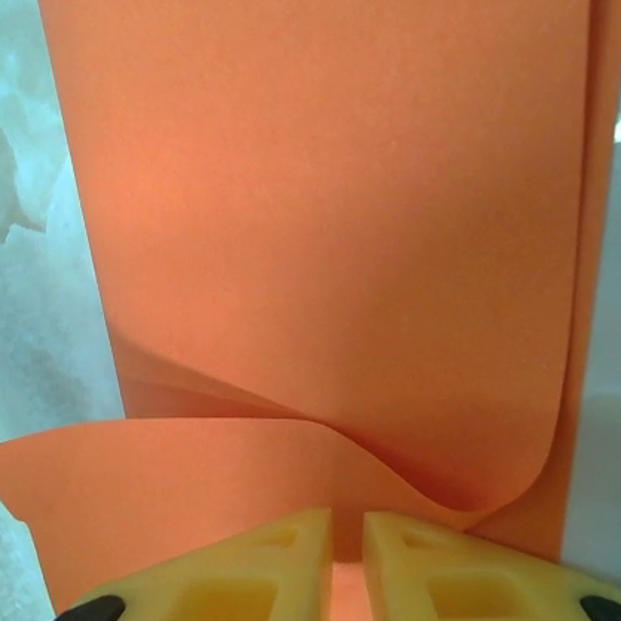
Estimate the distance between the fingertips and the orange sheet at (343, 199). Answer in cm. around 5 cm
